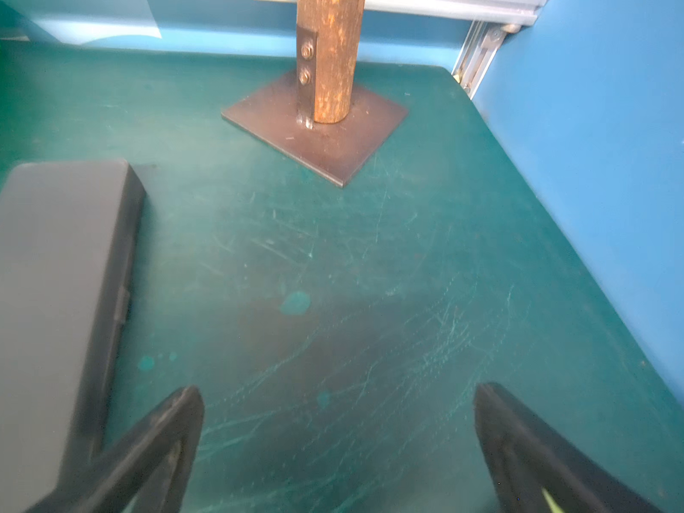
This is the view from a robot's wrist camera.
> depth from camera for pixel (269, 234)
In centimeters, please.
Approximately 21.1 centimeters.
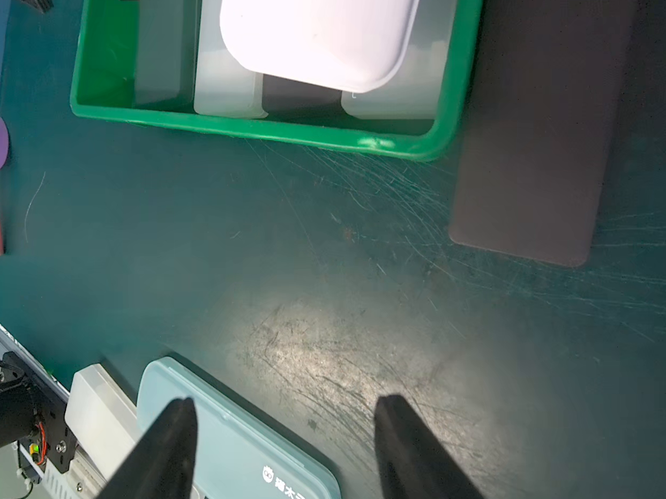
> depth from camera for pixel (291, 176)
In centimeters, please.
Approximately 29.7 centimeters.
